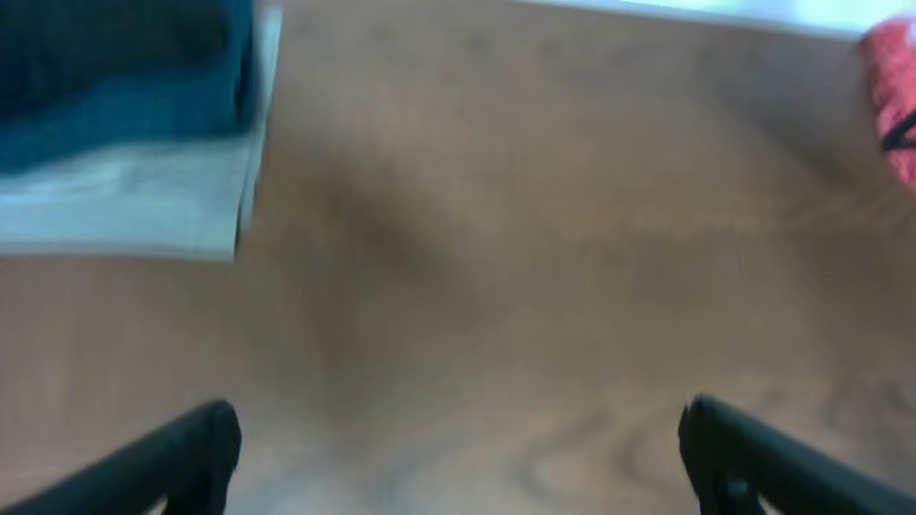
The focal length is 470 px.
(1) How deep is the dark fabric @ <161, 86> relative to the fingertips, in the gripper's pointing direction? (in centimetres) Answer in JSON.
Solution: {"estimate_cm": 31.4}
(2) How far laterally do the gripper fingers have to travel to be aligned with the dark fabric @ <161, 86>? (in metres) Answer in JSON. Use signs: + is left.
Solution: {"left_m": 0.238}
